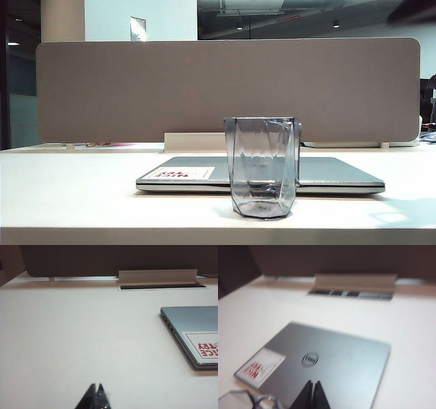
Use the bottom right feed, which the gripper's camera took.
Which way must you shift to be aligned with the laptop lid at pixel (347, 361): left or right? Right
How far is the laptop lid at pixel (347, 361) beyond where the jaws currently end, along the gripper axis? 19 cm
